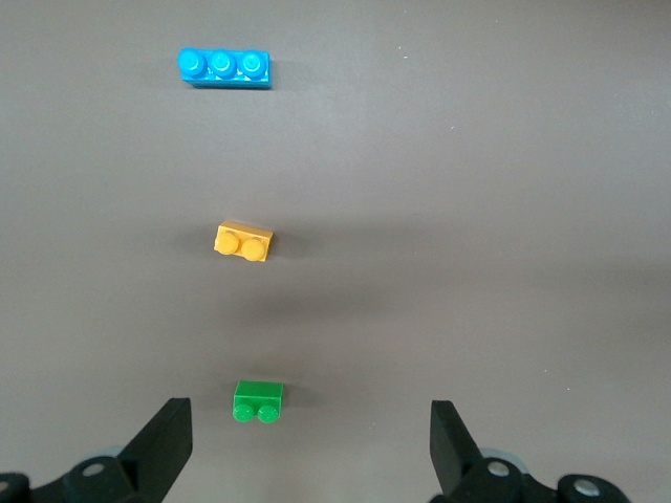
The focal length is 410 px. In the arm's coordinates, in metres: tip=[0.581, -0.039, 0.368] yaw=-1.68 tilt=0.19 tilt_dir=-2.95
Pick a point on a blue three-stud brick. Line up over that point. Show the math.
Blue three-stud brick: at (226, 68)
Going straight down, the gripper lands at: (313, 226)
Gap right in the image ~ -0.087 m
Gap up in the image ~ 0.185 m
Image right, in the arm's axes = (cos(yaw), sin(yaw)) = (cos(-1.68), sin(-1.68)) = (-0.109, -0.994)
Image up, in the arm's axes = (-sin(yaw), cos(yaw)) = (0.994, -0.109)
Move = gap right * image right + gap up * image up = -0.087 * (-0.109, -0.994) + 0.185 * (0.994, -0.109) = (0.193, 0.066) m
Target = tip + move = (0.581, -0.039) + (0.193, 0.066) = (0.774, 0.027) m
Distance to move = sqrt(0.193**2 + 0.066**2) = 0.204 m
Lined up to begin with (within 0.02 m)? 0.204 >= 0.02, so no
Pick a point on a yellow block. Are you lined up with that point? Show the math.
Yellow block: at (247, 241)
Going straight down, the gripper lands at: (313, 226)
Gap right in the image ~ -0.077 m
Gap up in the image ~ -0.004 m
Image right, in the arm's axes = (cos(yaw), sin(yaw)) = (cos(-1.68), sin(-1.68)) = (-0.109, -0.994)
Image up, in the arm's axes = (-sin(yaw), cos(yaw)) = (0.994, -0.109)
Move = gap right * image right + gap up * image up = -0.077 * (-0.109, -0.994) + (-0.004) * (0.994, -0.109) = (0.004, 0.077) m
Target = tip + move = (0.581, -0.039) + (0.004, 0.077) = (0.585, 0.038) m
Distance to move = sqrt(0.004**2 + 0.077**2) = 0.077 m
Lined up (within 0.02 m)? 0.077 >= 0.02, so no
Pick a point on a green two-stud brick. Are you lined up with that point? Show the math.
Green two-stud brick: at (257, 398)
Going straight down, the gripper lands at: (313, 226)
Gap right in the image ~ -0.083 m
Gap up in the image ~ -0.220 m
Image right, in the arm's axes = (cos(yaw), sin(yaw)) = (cos(-1.68), sin(-1.68)) = (-0.109, -0.994)
Image up, in the arm's axes = (-sin(yaw), cos(yaw)) = (0.994, -0.109)
Move = gap right * image right + gap up * image up = -0.083 * (-0.109, -0.994) + (-0.220) * (0.994, -0.109) = (-0.210, 0.106) m
Target = tip + move = (0.581, -0.039) + (-0.210, 0.106) = (0.371, 0.067) m
Distance to move = sqrt((-0.210)**2 + 0.106**2) = 0.235 m
Lined up (within 0.02 m)? 0.235 >= 0.02, so no
